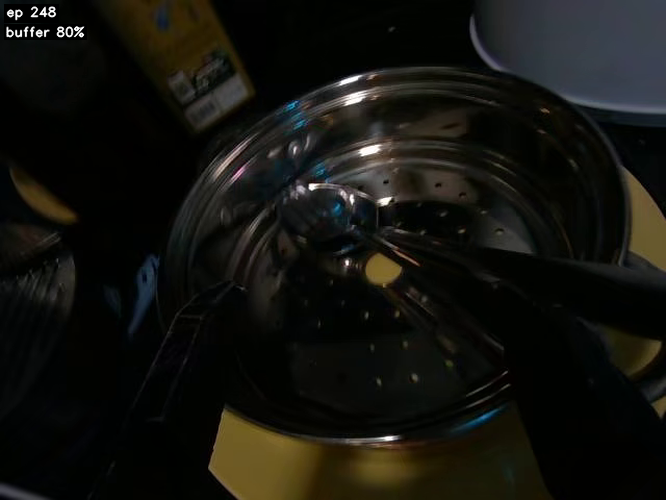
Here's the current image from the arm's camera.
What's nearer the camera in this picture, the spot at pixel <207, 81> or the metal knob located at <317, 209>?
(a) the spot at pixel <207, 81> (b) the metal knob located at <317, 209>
b

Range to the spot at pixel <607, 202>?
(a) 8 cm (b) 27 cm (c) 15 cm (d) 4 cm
c

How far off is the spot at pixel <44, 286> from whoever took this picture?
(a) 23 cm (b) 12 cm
a

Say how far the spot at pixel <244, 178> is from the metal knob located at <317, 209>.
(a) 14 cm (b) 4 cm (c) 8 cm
b

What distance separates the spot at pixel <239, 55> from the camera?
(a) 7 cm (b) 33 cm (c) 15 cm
b

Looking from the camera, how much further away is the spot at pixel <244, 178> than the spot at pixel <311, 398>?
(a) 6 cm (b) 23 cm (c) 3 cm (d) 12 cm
a

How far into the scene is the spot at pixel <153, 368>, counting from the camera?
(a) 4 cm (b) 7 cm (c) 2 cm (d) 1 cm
b

